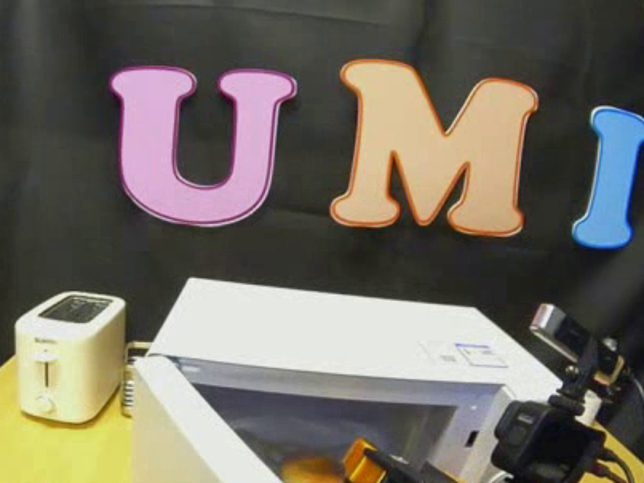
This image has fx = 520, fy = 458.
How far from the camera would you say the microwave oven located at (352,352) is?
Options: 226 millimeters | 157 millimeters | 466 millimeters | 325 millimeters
466 millimeters
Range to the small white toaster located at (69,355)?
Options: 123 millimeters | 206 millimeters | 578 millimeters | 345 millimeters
578 millimeters
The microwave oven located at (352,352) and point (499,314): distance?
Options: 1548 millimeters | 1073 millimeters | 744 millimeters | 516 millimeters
516 millimeters
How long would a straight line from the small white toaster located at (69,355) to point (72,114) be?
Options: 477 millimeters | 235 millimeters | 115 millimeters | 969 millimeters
477 millimeters
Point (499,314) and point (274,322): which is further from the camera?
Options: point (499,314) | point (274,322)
point (499,314)
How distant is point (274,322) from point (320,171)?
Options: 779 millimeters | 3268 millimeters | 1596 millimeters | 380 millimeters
380 millimeters
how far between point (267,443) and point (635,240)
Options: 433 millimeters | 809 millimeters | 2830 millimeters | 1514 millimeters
809 millimeters
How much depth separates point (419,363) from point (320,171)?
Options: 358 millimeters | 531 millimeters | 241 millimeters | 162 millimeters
358 millimeters
